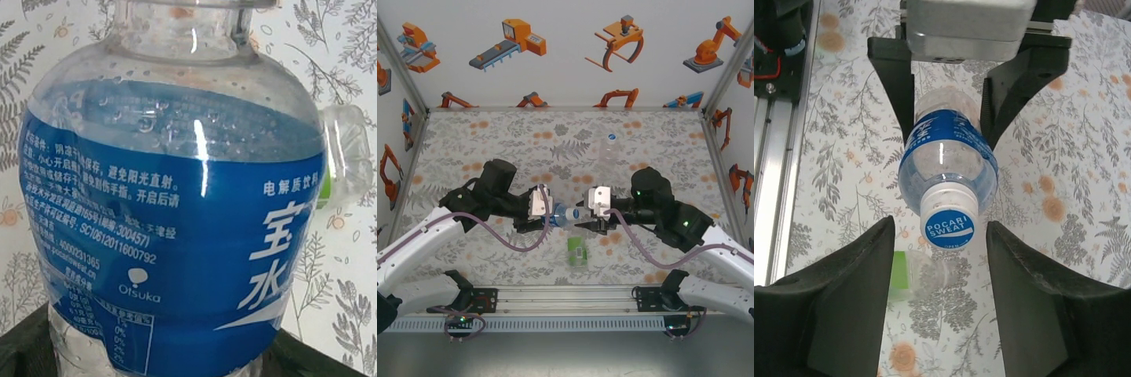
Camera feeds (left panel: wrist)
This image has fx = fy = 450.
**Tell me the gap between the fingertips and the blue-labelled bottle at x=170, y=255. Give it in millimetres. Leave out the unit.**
80

